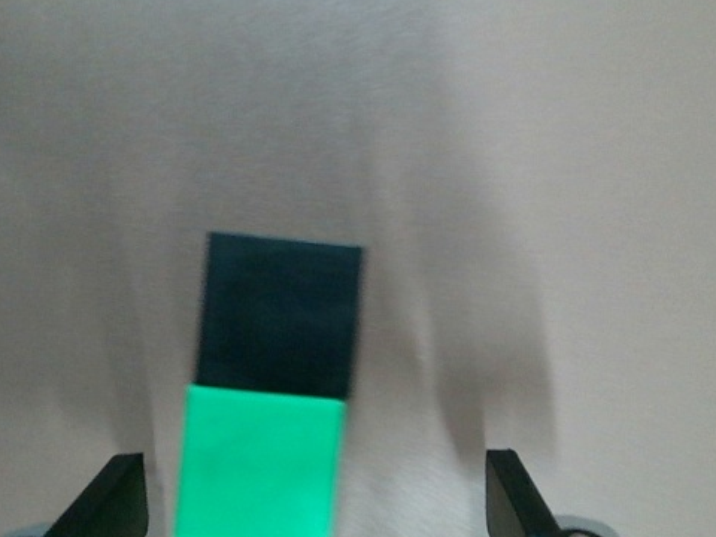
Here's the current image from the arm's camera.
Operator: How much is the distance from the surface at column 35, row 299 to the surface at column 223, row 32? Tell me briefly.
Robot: I get 90 mm.
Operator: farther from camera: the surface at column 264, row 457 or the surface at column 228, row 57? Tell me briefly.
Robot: That would be the surface at column 228, row 57.
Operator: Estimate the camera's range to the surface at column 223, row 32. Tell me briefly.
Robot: I'd estimate 158 mm.
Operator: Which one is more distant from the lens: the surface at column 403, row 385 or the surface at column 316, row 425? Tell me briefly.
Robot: My answer is the surface at column 403, row 385.
